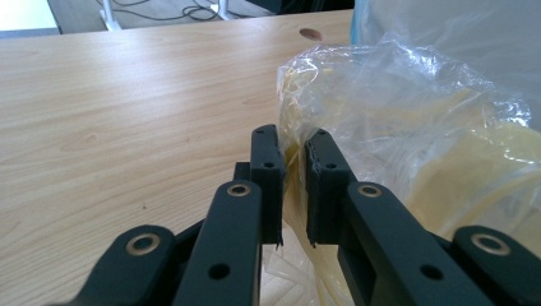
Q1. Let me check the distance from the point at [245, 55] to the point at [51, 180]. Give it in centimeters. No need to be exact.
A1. 28 cm.

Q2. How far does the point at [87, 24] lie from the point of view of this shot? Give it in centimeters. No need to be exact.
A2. 153 cm.

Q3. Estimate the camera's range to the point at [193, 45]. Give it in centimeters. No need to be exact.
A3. 39 cm.

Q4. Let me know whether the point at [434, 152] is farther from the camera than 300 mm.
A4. No.

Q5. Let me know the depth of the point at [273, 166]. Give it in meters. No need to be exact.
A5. 0.09 m.

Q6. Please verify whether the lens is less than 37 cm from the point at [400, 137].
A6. Yes.

